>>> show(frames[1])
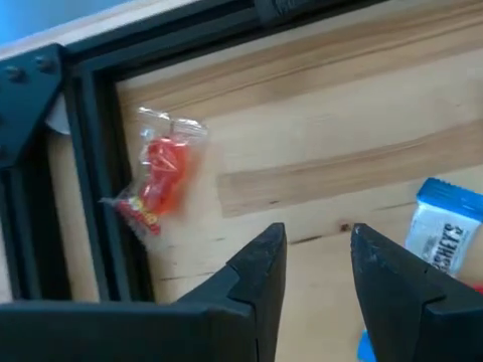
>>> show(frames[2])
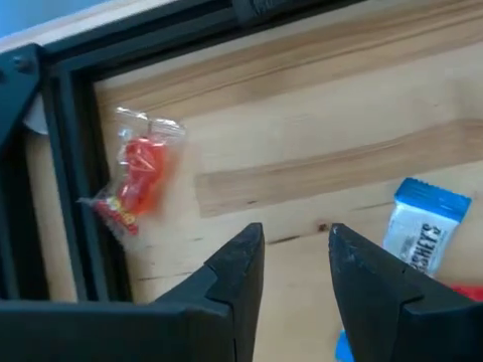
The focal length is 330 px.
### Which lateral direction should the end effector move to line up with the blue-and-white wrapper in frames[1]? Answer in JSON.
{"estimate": "right"}

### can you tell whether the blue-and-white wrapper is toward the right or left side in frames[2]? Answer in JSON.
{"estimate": "right"}

